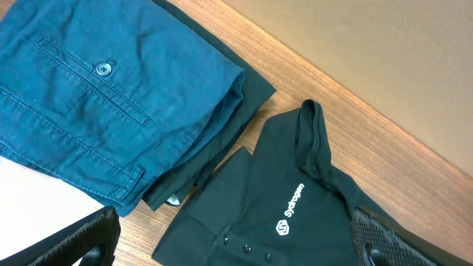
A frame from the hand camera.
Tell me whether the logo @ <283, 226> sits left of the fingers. No
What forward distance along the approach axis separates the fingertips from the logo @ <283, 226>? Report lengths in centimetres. 21.3
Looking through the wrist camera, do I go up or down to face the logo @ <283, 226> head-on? down
